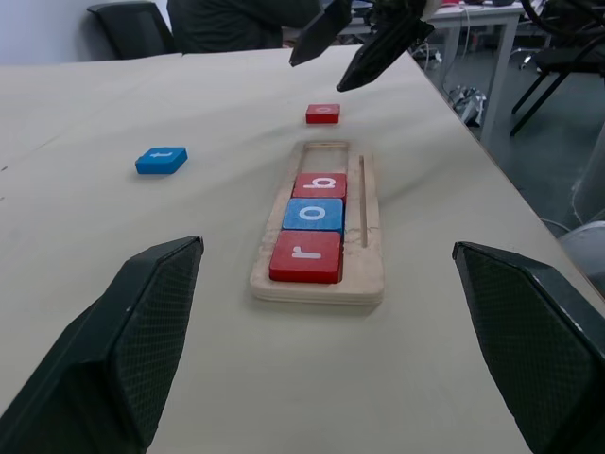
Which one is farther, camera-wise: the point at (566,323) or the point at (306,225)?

The point at (306,225)

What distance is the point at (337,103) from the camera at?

~0.356 m

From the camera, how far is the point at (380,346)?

~0.140 m

